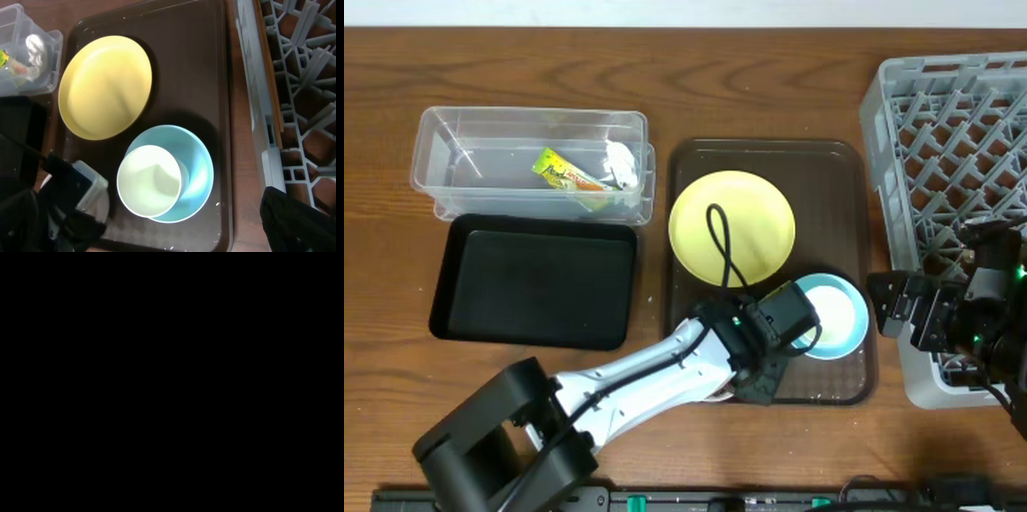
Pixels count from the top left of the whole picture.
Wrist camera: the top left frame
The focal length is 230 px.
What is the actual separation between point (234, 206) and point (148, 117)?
0.570ft

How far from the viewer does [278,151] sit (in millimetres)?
205

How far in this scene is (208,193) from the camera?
26.3cm

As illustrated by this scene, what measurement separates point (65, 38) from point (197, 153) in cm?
36.2

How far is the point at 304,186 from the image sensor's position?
0.268m

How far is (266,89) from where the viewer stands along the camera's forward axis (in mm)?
218

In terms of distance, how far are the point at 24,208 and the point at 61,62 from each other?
1.375ft

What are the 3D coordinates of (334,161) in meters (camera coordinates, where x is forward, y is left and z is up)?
(0.265, -0.180, -0.038)

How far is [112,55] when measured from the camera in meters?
0.398

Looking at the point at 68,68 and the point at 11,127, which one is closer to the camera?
the point at 68,68

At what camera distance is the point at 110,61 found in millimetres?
398

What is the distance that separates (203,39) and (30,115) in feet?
1.081

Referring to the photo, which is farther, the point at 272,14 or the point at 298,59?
the point at 272,14

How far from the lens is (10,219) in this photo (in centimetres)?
7.3

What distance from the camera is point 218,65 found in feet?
1.107

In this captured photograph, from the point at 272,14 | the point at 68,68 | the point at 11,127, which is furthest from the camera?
the point at 11,127

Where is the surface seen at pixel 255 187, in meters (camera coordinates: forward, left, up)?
(0.296, -0.108, -0.077)
